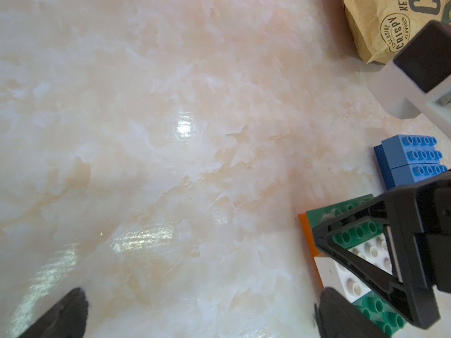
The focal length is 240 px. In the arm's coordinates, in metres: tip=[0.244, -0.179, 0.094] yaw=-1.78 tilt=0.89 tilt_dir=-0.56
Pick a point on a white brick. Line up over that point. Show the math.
White brick: at (336, 275)
Going straight down, the gripper lands at: (158, 281)
Offset right in the picture ≈ 0.124 m
Offset up in the picture ≈ 0.002 m
Picture right, in the arm's axes = (cos(yaw), sin(yaw)) = (cos(-1.78), sin(-1.78)) = (-0.208, -0.978)
Picture up, in the arm's axes = (-sin(yaw), cos(yaw)) = (0.978, -0.208)
Move = offset right × picture right + offset up × picture up = 0.124 × (-0.208, -0.978) + 0.002 × (0.978, -0.208) = (-0.024, -0.122) m
Goal = tip + move = (0.244, -0.179) + (-0.024, -0.122) = (0.220, -0.301) m
Distance to move = √((-0.024)² + (-0.122)²) = 0.124 m
Lined up before the move (within 0.02 m)? 0.124 ≥ 0.02, so no
